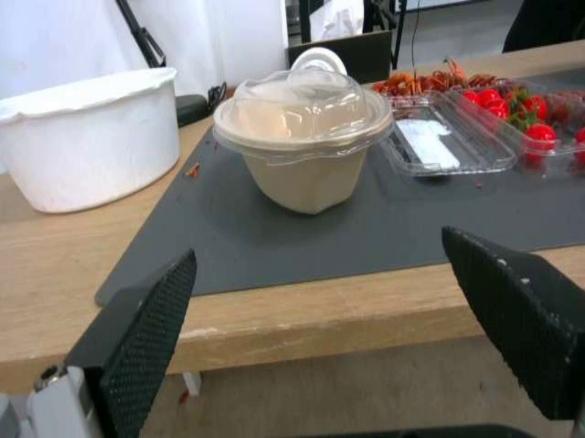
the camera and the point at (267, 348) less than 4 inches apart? no
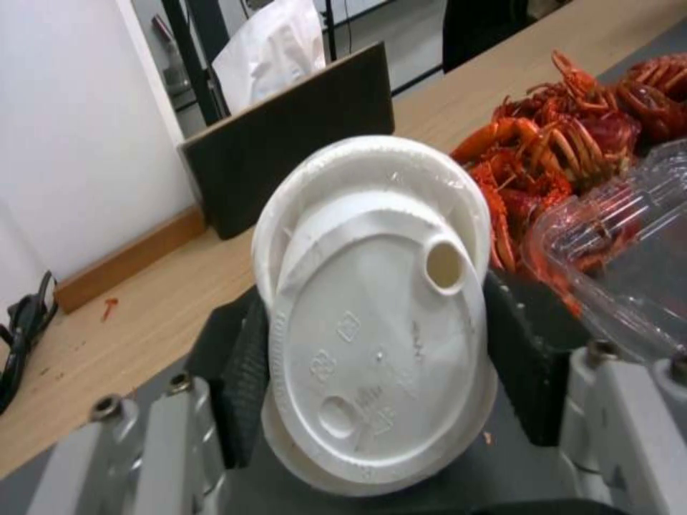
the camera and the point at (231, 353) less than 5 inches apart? yes
